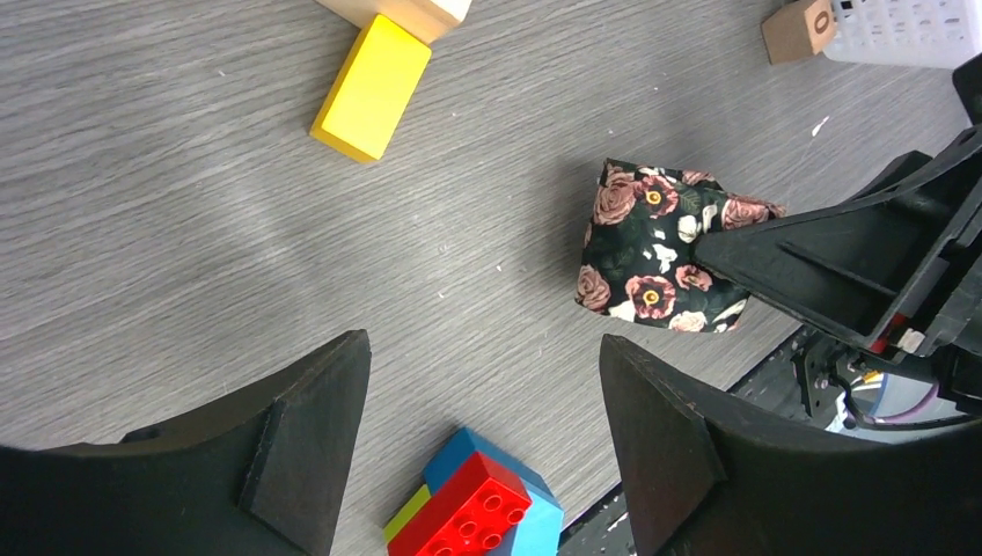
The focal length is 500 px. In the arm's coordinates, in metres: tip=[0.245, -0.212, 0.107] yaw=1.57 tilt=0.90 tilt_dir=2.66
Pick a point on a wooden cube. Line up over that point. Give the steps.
Wooden cube: pixel (799, 28)
Spot straight below the gripper: (381, 300)
Offset right in the image ≈ 0.273 m
Offset up in the image ≈ 0.163 m
Image right, in the arm's axes = (cos(yaw), sin(yaw)) = (cos(1.57), sin(1.57)) = (0.001, 1.000)
Image up, in the arm's axes = (-sin(yaw), cos(yaw)) = (-1.000, 0.001)
Move = offset right × image right + offset up × image up = 0.273 × (0.001, 1.000) + 0.163 × (-1.000, 0.001) = (-0.163, 0.273) m
Target = tip + move = (0.245, -0.212) + (-0.163, 0.273) = (0.082, 0.061) m
Distance to move = √((-0.163)² + 0.273²) = 0.318 m
Lined up already (within 0.02 m)? 0.318 ≥ 0.02, so no
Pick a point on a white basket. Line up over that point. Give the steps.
White basket: pixel (894, 31)
Spot straight below the gripper: (381, 300)
Offset right in the image ≈ 0.321 m
Offset up in the image ≈ 0.159 m
Image right, in the arm's axes = (cos(yaw), sin(yaw)) = (cos(1.57), sin(1.57)) = (0.001, 1.000)
Image up, in the arm's axes = (-sin(yaw), cos(yaw)) = (-1.000, 0.001)
Move = offset right × image right + offset up × image up = 0.321 × (0.001, 1.000) + 0.159 × (-1.000, 0.001) = (-0.159, 0.321) m
Target = tip + move = (0.245, -0.212) + (-0.159, 0.321) = (0.086, 0.109) m
Distance to move = √((-0.159)² + 0.321²) = 0.358 m
Lined up already (within 0.02 m)? 0.358 ≥ 0.02, so no
